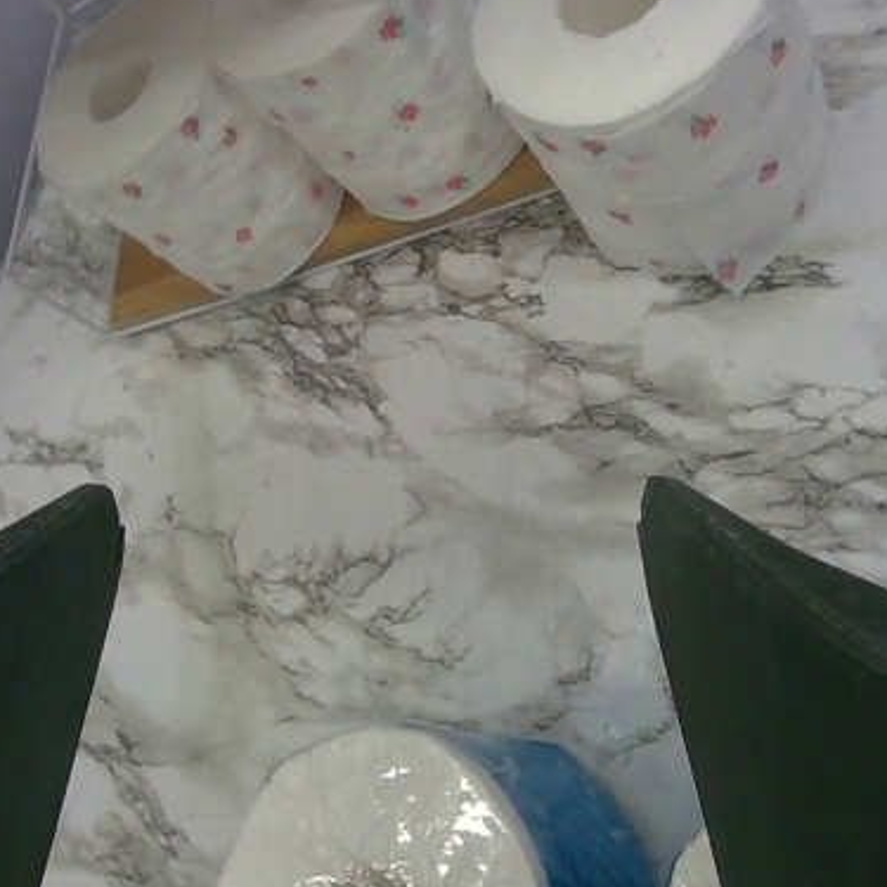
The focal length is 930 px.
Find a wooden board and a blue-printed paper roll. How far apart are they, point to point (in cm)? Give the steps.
Wooden board: pixel (152, 294), depth: about 54.8 cm
Blue-printed paper roll: pixel (393, 838), depth: about 26.1 cm
Difference across the image: about 23.4 cm
Depth difference = 54.8 - 26.1 = 28.7 cm
Distance = sqrt(difference across the image^2 + depth difference^2) = sqrt(23.4^2 + 28.7^2) = 37.0 cm
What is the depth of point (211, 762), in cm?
42.4
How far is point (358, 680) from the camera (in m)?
0.40
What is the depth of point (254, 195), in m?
0.45
